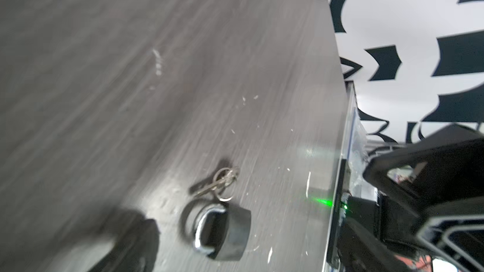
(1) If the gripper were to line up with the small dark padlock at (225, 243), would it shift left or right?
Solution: Aligning the TCP with the small dark padlock at (225, 243) requires a shift to the left.
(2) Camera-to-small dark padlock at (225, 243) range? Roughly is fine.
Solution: Measured from the camera, the small dark padlock at (225, 243) is 12cm away.
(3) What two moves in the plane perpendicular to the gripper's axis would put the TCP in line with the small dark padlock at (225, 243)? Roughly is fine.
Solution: The in-plane displacement from the gripper axis to the small dark padlock at (225, 243) amounts to 1cm to the left and 3cm down.
